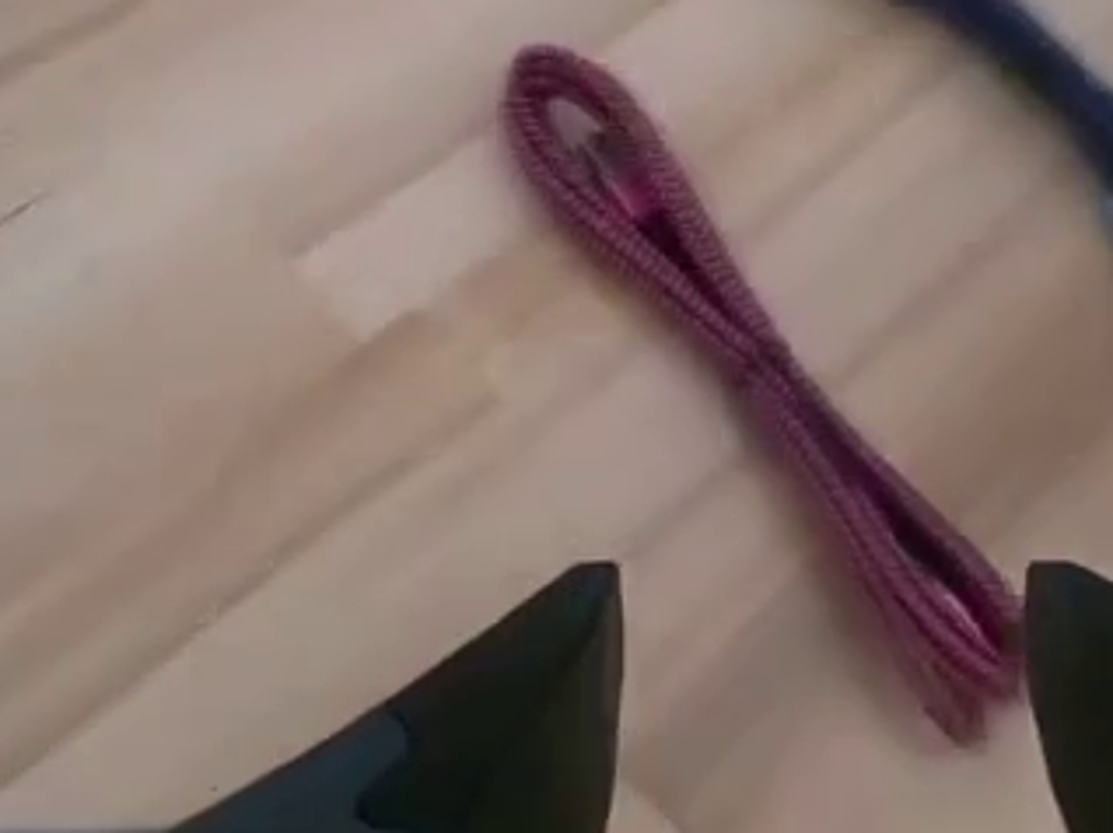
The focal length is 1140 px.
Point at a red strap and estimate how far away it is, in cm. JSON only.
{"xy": [586, 138], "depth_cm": 24.4}
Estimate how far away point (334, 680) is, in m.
0.205
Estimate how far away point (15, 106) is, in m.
0.224
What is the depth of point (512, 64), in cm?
24.3
